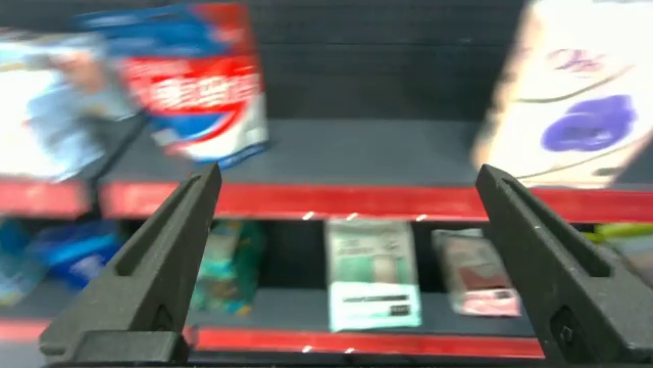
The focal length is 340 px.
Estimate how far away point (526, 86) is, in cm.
31.8
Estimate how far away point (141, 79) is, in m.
0.349
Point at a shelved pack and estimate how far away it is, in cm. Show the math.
Location: (370, 246)
Edge pixels: (327, 275), (415, 271)
Size in pixels = √((415 − 327)² + (275 − 271)²) = 88 px
Real size ≈ 17.3 cm
Distance from the camera = focal length × real size / size in pixels = 340 × 17.3 / 88 = 66.8 cm
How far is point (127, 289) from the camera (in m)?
0.076
